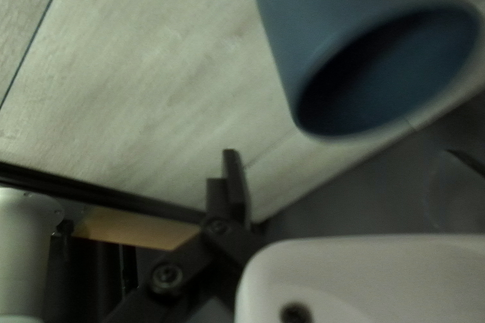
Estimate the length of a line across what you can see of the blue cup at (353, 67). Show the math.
Actual span ≈ 9.0 cm
Edge pixels: (277, 67), (468, 67)
Apparent span = 468 - 277 = 191 px
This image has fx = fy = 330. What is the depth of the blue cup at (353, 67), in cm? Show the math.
Distance from the camera = focal length · actual span / apparent span = 330 · 9.0 / 191 = 15.5 cm
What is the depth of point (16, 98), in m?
0.312
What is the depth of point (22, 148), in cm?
36.8
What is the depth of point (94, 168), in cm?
41.7
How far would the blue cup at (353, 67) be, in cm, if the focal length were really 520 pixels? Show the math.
Distance from the camera = focal length · actual span / apparent span = 520 · 9.0 / 191 = 24.5 cm
